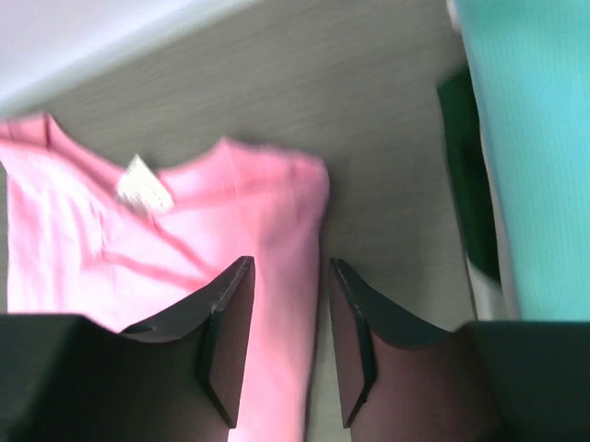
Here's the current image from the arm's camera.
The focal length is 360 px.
the spot at 135,38 range from camera ... 18.4 cm.
the spot at 345,351 camera range ... 9.9 cm.
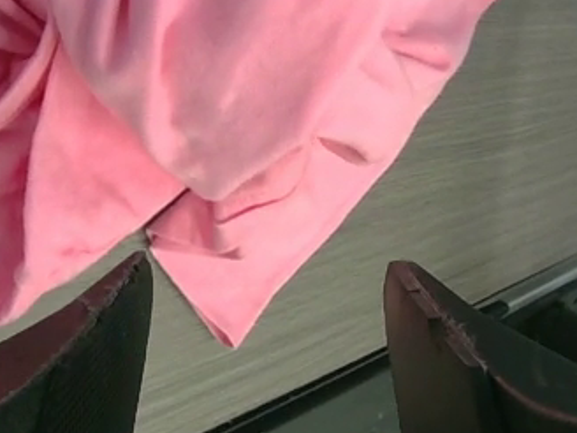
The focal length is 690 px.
the spot at 507,421 range from camera ... 7.3 cm.
the spot at 203,356 camera range ... 33.5 cm.
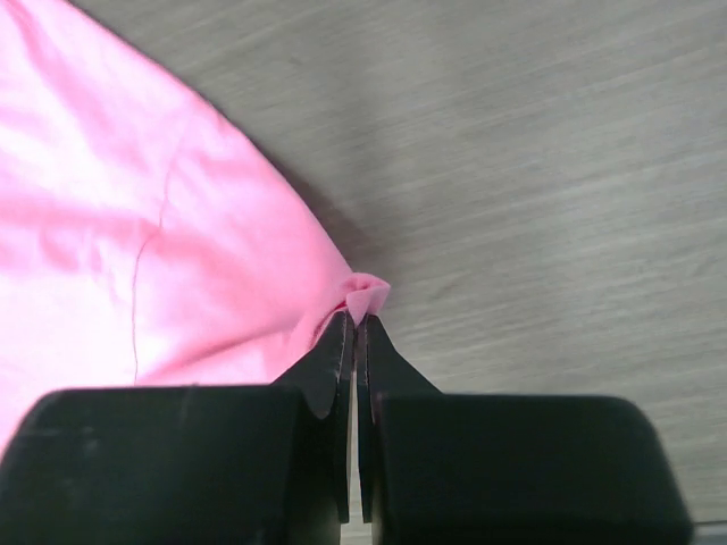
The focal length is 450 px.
the spot at 685,316 range from camera ... 19.9 cm.
the spot at 709,352 camera range ... 20.1 cm.
